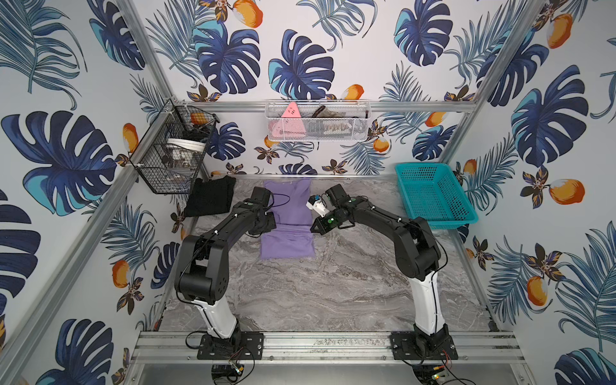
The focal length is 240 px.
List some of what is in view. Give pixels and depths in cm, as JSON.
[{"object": "folded black t-shirt", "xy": [212, 196], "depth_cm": 111.8}, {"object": "teal plastic basket", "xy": [433, 195], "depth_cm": 116.8}, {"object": "aluminium front rail", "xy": [151, 348], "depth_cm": 77.3}, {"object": "black wire basket", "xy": [168, 159], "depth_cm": 95.0}, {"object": "pink triangular item", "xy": [290, 123], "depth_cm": 94.3}, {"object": "white bowl in basket", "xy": [192, 147], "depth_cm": 81.3}]
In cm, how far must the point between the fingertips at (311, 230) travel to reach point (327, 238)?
9.7
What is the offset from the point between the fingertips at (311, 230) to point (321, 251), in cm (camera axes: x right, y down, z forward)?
4.1, 8.7, 1.8
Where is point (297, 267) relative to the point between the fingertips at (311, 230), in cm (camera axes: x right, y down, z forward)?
-5.4, 14.1, -2.8
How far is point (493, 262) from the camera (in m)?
0.880
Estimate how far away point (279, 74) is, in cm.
87.7
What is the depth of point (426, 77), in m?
0.886
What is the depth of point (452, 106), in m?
0.970
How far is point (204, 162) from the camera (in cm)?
119.6
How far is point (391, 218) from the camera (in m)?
0.631
